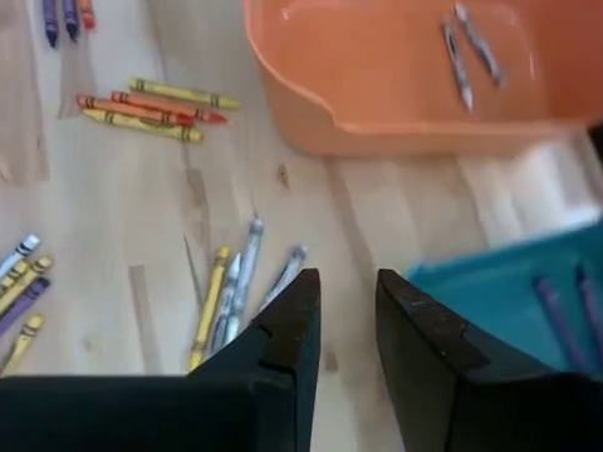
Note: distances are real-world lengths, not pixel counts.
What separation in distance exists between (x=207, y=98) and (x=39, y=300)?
19.4cm

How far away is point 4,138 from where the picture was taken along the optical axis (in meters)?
0.32

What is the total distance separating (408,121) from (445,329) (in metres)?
0.30

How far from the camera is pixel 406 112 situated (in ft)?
1.13

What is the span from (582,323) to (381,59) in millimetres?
272

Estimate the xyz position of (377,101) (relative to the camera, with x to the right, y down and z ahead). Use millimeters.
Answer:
(65, -107, 345)

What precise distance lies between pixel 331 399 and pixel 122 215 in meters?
0.20

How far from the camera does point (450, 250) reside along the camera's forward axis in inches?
12.64

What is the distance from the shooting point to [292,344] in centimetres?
6.7

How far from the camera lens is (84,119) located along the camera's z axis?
32.7 cm

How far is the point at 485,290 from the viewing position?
31.1 cm

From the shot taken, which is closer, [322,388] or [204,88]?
[322,388]

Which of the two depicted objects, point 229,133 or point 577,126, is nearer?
point 577,126

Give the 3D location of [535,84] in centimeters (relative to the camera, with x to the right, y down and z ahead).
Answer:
(21.1, -12.7, 35.7)

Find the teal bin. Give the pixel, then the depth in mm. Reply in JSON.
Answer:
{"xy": [545, 313], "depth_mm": 311}

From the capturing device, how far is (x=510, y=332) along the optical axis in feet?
1.01

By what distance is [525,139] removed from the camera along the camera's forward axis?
0.956 ft
